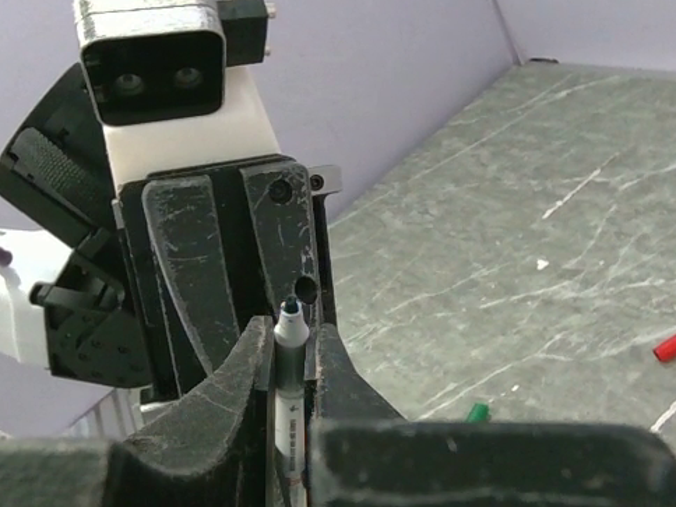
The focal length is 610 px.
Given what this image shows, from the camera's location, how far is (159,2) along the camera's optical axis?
0.179 m

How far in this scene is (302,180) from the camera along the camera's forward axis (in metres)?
0.198

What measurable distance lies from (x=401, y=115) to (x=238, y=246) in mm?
693

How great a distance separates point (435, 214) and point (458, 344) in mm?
209

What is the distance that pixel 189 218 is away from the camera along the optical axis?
189mm

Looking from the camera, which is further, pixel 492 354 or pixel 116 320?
pixel 492 354

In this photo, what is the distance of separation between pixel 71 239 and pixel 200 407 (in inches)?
8.92

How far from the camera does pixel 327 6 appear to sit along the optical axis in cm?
75.5

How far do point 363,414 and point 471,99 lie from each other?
863 mm

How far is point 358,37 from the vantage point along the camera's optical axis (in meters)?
0.785

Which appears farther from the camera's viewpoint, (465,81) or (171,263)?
(465,81)

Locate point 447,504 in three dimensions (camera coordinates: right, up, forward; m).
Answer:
(0.006, -0.013, 0.032)

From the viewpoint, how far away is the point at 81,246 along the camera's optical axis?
28.5 cm

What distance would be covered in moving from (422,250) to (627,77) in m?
0.319

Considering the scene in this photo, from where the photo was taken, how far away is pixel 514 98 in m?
0.812

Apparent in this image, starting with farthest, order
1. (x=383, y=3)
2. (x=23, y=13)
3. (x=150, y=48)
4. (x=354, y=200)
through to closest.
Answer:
(x=354, y=200), (x=383, y=3), (x=23, y=13), (x=150, y=48)

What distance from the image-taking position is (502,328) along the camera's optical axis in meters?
0.535

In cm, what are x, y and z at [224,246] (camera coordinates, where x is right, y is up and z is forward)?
(-3.6, 0.2, 19.3)

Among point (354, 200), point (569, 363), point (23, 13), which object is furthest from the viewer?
point (354, 200)

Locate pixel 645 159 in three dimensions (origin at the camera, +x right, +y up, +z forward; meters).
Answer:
(0.299, 0.091, 0.594)

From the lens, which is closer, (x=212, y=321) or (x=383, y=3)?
(x=212, y=321)

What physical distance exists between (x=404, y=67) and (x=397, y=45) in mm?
32

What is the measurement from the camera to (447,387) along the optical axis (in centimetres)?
52.0
